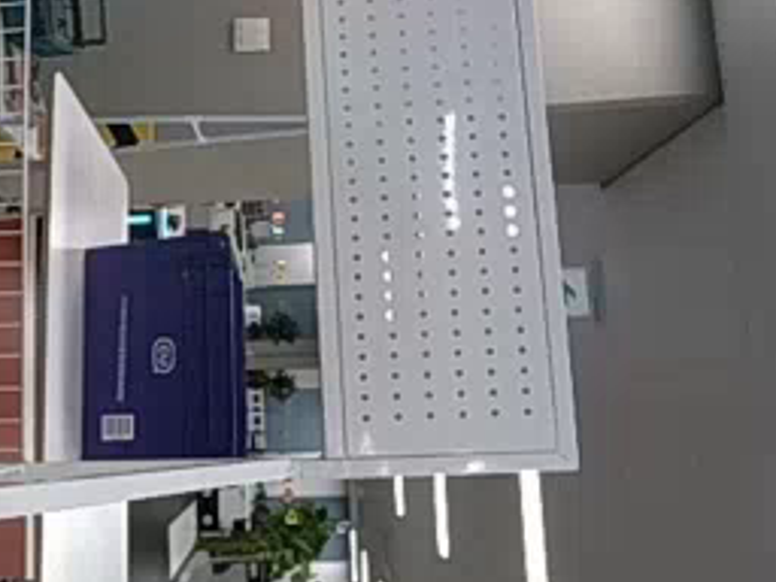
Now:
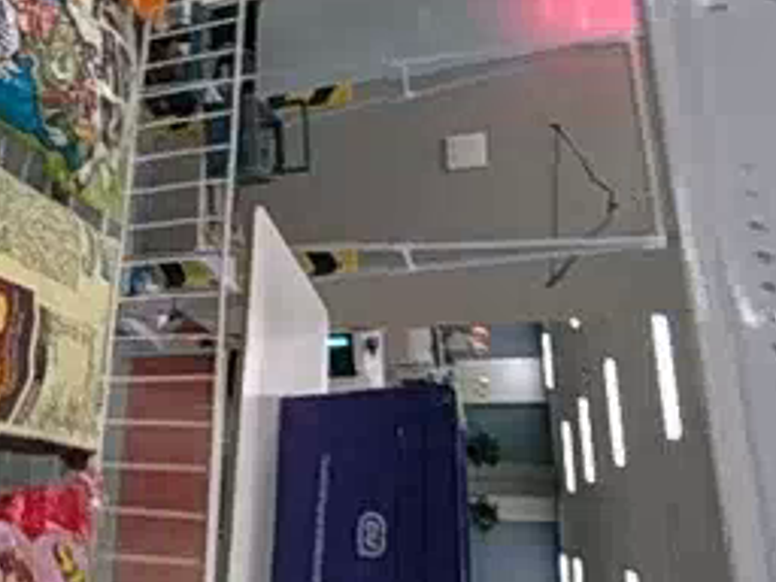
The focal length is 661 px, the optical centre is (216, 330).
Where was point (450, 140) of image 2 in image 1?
[237, 23]
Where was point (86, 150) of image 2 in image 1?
out of view
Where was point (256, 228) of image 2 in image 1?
[56, 97]
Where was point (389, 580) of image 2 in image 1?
[178, 390]
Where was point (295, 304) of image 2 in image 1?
[95, 170]
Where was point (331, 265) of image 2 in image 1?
[132, 137]
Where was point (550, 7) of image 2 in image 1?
out of view
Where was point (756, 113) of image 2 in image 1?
[348, 2]
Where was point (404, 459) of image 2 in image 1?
[188, 293]
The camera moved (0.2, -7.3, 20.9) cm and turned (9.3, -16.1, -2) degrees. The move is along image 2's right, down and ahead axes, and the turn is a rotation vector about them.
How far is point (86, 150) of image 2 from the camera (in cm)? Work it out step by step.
In image 1: out of view, so can't triangulate
Estimated depth ≈ 37.4 cm
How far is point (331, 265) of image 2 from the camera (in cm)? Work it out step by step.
In image 1: (132, 137)
Lens distortion: small
Corrected for the turn = (132, 137) rotated by (-9.3, 16.1, 2) degrees = (324, 250)
Parallax in y = 250 - 265 = -15 px
Pixels from centre = 250 - 330 = -80 px
Depth = (focal length × move down - pixels from centre × move ahead) / parallax = (661 × (-7.3) - (-80) × 20.9) / (-15) = (-4825.3 - (-1672)) / (-15) = -3153.3 / (-15) = 210.2 cm
